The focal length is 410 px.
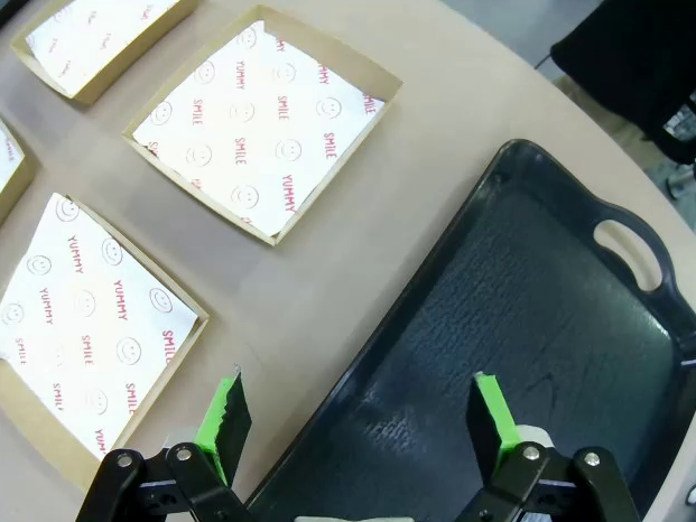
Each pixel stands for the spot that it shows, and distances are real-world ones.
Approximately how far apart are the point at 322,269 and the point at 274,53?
17.3cm

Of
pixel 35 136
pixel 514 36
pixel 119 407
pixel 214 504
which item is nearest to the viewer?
pixel 214 504

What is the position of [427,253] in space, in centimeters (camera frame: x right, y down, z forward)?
(5.3, -0.5, 26.7)

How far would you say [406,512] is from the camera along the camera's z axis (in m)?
0.226

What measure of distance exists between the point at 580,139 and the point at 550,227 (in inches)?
4.00

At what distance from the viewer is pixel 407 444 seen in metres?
0.235

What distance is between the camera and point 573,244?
0.280m

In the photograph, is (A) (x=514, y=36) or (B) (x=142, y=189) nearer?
(B) (x=142, y=189)

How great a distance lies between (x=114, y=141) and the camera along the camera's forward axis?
0.840ft

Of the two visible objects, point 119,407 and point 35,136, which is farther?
point 35,136

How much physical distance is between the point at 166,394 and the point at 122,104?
21.5 cm

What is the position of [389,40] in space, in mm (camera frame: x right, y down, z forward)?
(34, -182, 300)

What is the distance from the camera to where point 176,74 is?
0.828 ft

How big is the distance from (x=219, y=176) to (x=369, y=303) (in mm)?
130

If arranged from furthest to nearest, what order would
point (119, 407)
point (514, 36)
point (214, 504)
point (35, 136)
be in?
1. point (514, 36)
2. point (35, 136)
3. point (119, 407)
4. point (214, 504)

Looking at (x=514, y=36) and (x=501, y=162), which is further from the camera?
(x=514, y=36)

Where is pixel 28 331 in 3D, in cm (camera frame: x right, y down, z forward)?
(-22.0, 4.6, 21.5)

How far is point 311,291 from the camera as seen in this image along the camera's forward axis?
0.253 metres

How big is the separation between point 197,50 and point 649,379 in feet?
1.517

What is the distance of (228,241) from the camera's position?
0.252 m

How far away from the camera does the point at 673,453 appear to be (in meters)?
0.237

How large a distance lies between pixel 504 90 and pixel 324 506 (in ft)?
1.126

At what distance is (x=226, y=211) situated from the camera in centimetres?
24.9
